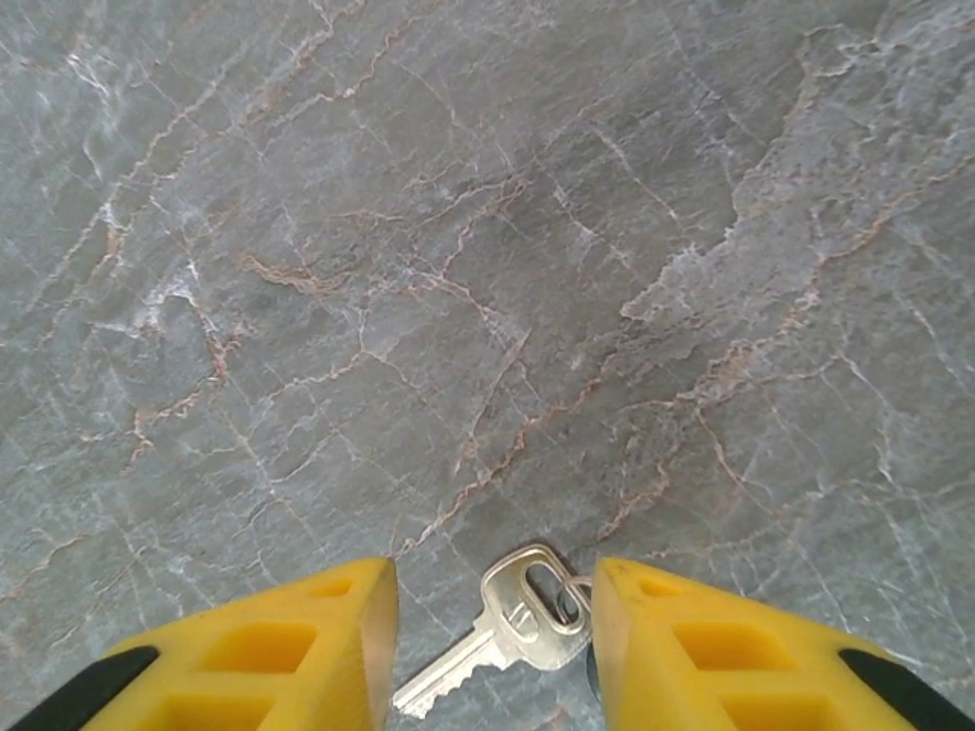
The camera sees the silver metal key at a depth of 5.2in.
